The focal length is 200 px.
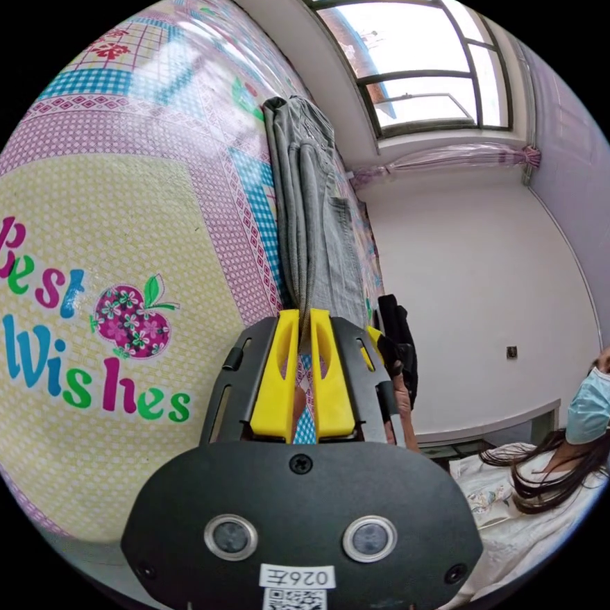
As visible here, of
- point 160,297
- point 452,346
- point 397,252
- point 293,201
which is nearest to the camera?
point 160,297

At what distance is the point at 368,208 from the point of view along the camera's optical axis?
1.839 meters

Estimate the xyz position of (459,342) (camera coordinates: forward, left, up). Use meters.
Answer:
(1.104, -1.083, -0.251)

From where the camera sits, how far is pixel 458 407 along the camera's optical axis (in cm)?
95.1

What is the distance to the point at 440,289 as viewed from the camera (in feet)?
4.250

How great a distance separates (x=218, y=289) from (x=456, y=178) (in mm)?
2283

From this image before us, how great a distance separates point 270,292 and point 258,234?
58 mm

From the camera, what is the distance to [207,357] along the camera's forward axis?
11.1 cm

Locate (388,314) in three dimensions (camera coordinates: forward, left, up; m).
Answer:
(0.880, -0.395, -0.040)

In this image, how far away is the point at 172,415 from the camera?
3.17 inches

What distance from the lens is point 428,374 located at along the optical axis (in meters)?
1.133

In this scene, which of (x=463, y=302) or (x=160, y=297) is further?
(x=463, y=302)

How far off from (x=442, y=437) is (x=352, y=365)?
1483 mm

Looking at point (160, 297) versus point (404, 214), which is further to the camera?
point (404, 214)

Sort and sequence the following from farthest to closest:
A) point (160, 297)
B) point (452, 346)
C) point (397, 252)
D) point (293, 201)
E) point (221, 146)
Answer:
point (397, 252) > point (452, 346) > point (293, 201) > point (221, 146) > point (160, 297)

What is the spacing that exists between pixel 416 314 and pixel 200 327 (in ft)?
4.981

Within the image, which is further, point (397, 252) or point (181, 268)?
point (397, 252)

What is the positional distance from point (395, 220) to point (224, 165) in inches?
74.90

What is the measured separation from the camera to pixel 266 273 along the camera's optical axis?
18.2 cm

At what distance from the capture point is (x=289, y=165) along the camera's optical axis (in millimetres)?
232

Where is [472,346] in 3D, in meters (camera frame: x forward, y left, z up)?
(1.045, -1.177, -0.277)

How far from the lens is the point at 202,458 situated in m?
0.043

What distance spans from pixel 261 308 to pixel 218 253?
0.197 feet
